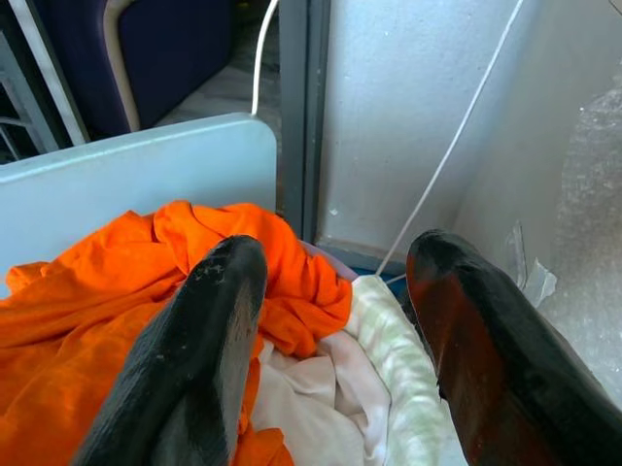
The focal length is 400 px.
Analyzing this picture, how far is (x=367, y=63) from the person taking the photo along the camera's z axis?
730 mm

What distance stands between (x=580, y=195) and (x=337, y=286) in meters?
0.183

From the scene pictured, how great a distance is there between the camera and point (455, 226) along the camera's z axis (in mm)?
870

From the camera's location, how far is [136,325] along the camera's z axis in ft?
0.826

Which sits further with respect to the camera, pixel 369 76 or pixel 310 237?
pixel 310 237

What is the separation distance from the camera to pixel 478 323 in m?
0.067

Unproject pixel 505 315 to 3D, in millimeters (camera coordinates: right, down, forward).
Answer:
(32, 14, 65)

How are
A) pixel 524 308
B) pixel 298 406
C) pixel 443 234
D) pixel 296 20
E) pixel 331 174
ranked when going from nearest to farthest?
pixel 524 308, pixel 443 234, pixel 298 406, pixel 296 20, pixel 331 174

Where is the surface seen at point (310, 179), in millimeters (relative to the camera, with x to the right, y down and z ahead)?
(-8, -120, 868)

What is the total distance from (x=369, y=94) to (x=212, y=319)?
2.524 ft

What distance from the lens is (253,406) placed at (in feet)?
0.735

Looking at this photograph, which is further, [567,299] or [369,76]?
[369,76]

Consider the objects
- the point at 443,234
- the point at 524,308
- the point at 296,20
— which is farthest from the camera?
the point at 296,20

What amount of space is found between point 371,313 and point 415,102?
0.582m

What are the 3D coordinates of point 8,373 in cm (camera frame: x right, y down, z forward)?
(-17.6, 8.0, 22.4)

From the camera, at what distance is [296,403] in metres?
0.252

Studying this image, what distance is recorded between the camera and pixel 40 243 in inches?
13.22

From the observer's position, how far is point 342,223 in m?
0.964

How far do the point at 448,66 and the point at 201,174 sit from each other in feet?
1.721

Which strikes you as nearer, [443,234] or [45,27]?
[443,234]

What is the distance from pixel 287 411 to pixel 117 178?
0.249m

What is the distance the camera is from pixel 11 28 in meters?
0.869

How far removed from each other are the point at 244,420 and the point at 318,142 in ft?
2.268
